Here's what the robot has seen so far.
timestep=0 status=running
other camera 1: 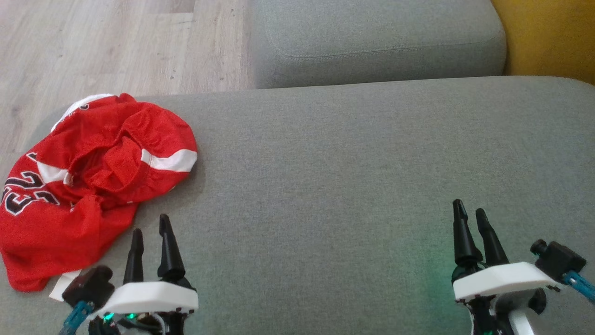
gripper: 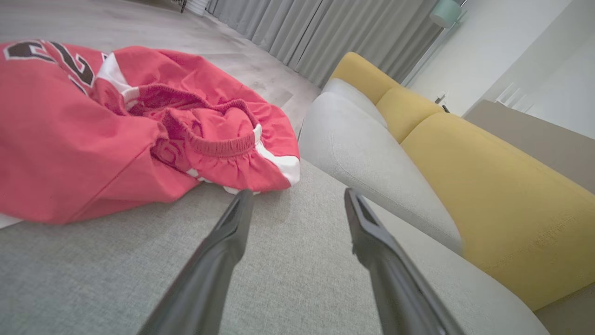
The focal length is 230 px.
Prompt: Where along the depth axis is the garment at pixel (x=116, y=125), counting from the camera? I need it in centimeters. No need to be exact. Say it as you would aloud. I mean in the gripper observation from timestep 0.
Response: Sixteen centimetres.

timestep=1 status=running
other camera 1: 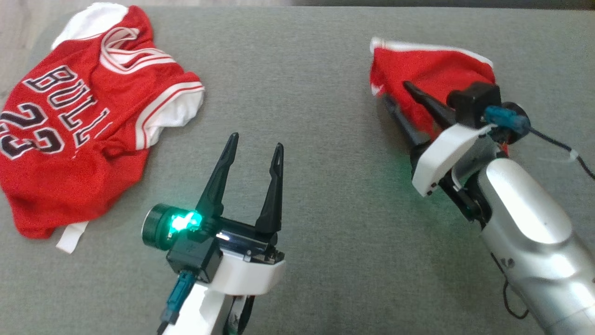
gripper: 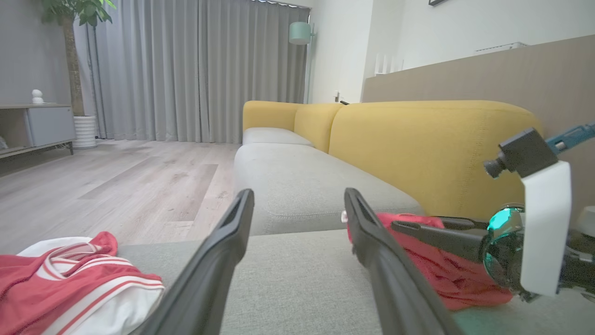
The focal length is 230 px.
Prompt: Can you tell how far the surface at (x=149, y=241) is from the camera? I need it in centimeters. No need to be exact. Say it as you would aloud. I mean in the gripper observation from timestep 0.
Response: Seventeen centimetres.

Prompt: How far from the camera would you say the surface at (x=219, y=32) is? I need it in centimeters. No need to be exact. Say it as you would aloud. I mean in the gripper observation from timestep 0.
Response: Two hundred sixty-one centimetres.

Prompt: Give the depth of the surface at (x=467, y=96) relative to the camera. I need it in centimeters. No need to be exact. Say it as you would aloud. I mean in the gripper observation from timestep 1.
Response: Ninety-eight centimetres.

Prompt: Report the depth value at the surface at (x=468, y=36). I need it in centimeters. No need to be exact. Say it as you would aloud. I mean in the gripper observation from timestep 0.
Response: Two hundred twenty-six centimetres.

